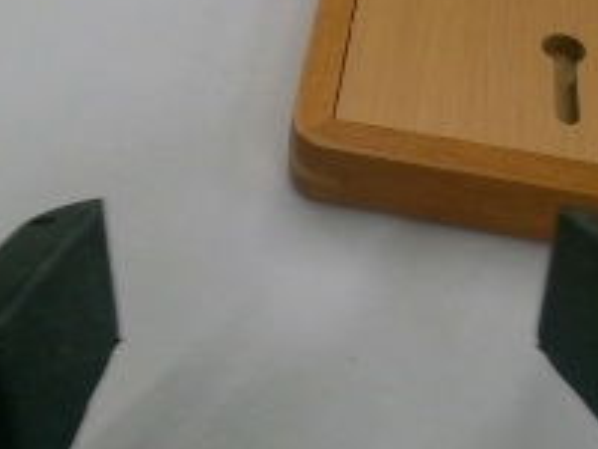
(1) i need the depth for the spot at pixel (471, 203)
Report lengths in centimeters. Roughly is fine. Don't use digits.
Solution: fourteen centimetres
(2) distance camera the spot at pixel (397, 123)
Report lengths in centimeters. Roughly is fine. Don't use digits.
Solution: fourteen centimetres
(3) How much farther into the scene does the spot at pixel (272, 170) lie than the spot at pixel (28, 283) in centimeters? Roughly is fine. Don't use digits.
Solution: eight centimetres
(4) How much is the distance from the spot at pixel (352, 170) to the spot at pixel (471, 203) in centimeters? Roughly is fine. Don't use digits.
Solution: three centimetres
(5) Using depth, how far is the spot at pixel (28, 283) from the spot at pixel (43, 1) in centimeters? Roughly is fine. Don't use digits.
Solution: fourteen centimetres
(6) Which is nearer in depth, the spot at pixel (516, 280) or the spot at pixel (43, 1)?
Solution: the spot at pixel (516, 280)
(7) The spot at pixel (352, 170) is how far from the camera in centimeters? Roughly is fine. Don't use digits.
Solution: fourteen centimetres
